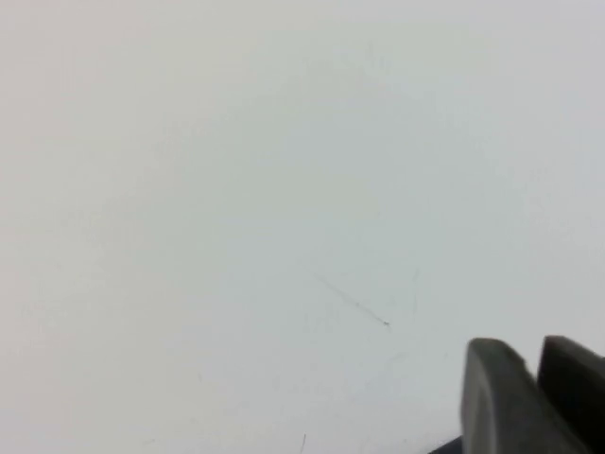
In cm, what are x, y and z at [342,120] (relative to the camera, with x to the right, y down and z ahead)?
(4.0, -11.0, 53.0)

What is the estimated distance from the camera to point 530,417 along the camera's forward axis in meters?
0.081

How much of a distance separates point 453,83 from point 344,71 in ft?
0.368

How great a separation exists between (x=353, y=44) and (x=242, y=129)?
4.89 inches

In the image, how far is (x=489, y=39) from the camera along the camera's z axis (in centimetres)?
55.1

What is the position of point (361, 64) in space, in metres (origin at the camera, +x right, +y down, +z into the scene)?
(0.056, -0.158, 0.521)

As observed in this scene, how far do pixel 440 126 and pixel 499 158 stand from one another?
79 millimetres

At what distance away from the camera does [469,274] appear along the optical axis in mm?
620

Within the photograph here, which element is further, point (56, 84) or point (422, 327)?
point (422, 327)

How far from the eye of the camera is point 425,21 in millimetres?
527

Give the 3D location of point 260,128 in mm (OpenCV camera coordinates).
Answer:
(-34, -99, 509)

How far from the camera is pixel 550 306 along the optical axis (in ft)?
2.191

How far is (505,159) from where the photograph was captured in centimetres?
59.4

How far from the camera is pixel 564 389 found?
102 millimetres

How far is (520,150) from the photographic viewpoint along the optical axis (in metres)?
0.597

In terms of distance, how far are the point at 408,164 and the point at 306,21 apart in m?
0.166

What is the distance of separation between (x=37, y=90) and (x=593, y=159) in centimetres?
55.3

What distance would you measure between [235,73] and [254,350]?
26.0 centimetres

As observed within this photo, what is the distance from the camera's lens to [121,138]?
1.567ft
